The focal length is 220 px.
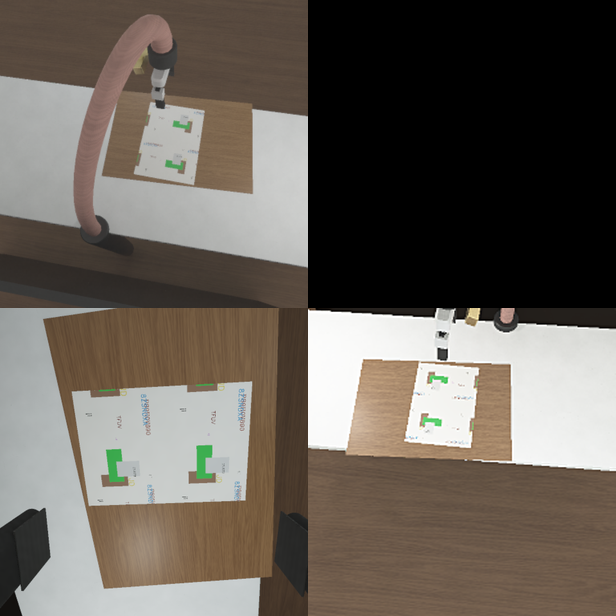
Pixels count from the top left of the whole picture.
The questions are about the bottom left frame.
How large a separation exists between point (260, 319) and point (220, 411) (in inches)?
5.70

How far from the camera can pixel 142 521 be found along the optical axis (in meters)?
0.43

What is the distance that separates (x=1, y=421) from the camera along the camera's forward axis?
15.41 inches

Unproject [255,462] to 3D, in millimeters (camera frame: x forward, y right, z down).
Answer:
(387, 181, 1)

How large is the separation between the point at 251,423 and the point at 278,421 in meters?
1.08

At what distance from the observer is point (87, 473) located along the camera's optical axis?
409mm

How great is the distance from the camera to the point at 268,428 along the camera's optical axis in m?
0.37

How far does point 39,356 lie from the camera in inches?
14.14

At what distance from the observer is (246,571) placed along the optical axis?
450 millimetres

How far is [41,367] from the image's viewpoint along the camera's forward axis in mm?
364

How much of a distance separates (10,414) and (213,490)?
1.266 feet

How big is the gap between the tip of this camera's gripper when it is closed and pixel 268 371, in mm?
355

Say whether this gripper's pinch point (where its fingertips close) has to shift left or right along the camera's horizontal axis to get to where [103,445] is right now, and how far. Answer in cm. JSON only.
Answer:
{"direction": "left", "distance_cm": 9.4}

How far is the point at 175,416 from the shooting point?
37.2cm

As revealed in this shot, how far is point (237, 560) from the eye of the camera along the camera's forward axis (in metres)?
0.44

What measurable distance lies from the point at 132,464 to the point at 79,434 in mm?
108

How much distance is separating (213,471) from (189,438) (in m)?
0.08

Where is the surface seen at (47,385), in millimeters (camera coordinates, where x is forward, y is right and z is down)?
(371, -177, -127)

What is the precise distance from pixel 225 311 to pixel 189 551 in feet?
1.39

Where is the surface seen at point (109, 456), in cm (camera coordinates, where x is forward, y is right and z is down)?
(39.8, -8.0, -1.0)
